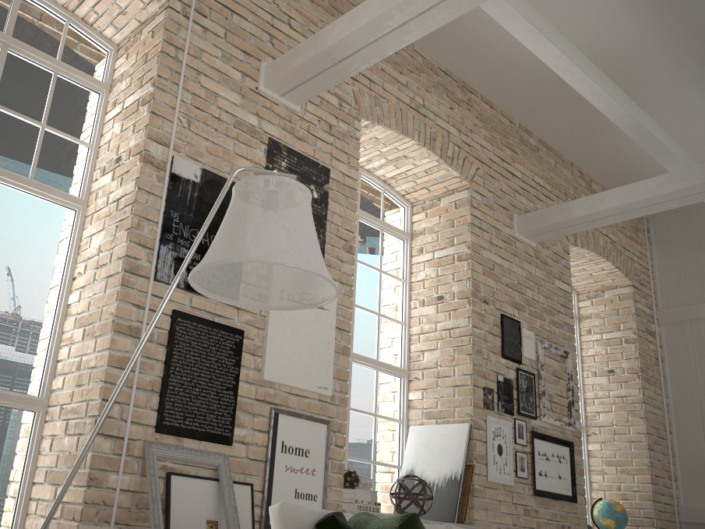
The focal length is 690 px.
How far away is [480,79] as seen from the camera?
6.71 meters

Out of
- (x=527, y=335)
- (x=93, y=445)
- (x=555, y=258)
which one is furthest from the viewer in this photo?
(x=555, y=258)

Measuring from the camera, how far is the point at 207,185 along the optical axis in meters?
4.14

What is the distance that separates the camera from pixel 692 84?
675 cm

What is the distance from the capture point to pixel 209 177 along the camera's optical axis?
417 centimetres

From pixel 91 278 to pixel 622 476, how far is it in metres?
6.42

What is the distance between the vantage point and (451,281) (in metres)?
6.25

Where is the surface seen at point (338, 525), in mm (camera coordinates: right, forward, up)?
(-47, 2265, -846)

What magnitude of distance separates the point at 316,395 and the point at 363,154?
2.49m

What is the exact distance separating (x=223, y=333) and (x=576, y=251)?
16.6 feet

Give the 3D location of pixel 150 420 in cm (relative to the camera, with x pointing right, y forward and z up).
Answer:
(-106, 355, -82)

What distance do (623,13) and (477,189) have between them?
70.0 inches

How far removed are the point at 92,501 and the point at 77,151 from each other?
2239 millimetres

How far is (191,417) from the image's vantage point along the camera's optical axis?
12.2 ft

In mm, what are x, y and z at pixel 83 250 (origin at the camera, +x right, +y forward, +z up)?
(-1636, 4070, 86)

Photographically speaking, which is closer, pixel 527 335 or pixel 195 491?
pixel 195 491

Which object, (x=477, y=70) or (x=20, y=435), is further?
(x=477, y=70)

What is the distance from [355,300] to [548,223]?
77.1 inches

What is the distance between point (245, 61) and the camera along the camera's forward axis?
4.64m

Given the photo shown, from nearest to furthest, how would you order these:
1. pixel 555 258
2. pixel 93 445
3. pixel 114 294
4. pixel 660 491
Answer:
pixel 93 445 → pixel 114 294 → pixel 555 258 → pixel 660 491

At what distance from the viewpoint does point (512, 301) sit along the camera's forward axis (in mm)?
6528

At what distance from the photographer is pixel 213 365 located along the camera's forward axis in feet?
12.8
